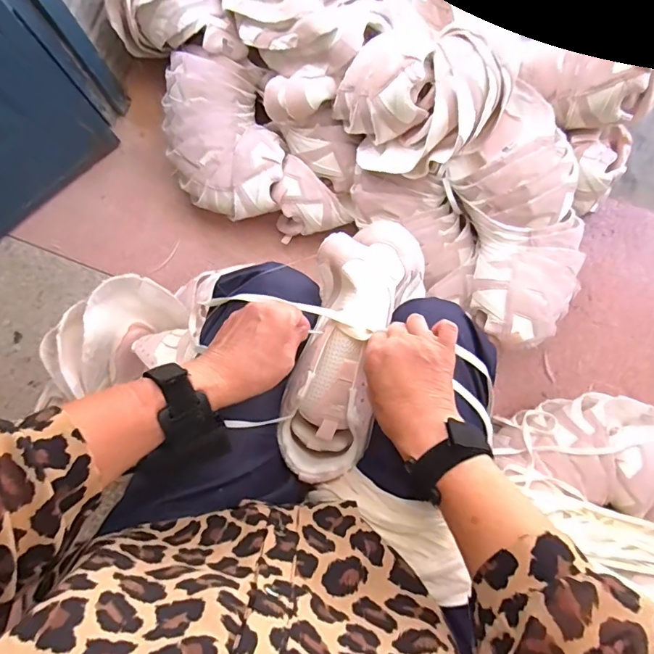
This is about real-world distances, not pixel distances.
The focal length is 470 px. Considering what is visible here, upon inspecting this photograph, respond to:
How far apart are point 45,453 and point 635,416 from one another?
0.887 m

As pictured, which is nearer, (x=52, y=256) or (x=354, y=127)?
(x=354, y=127)

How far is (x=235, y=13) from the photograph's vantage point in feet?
2.651

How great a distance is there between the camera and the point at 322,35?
2.440 feet

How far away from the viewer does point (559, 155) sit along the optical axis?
2.350 feet

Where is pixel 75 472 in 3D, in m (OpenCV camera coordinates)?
(-0.149, 0.086, 0.277)

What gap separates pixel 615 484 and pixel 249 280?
0.640 meters

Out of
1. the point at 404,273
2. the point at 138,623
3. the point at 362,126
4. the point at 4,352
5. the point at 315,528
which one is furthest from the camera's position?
the point at 4,352

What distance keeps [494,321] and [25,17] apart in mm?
846

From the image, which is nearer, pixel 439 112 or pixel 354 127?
pixel 439 112

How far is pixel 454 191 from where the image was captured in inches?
30.45

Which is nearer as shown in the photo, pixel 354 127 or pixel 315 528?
pixel 315 528

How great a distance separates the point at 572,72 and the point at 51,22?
82.4 centimetres

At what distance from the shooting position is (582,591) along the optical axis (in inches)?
9.69

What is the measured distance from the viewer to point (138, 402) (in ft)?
1.009

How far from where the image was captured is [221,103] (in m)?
0.833

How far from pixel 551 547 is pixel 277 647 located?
160 millimetres

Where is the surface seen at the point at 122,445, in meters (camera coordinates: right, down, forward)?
(-0.130, 0.075, 0.297)

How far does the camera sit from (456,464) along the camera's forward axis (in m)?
0.320

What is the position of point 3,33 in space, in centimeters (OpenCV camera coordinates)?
(-45.8, -41.6, 66.2)

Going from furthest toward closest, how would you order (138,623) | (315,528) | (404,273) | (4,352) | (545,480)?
(4,352), (545,480), (404,273), (315,528), (138,623)

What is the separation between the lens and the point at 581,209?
0.810 m

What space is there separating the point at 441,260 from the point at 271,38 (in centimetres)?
46.4
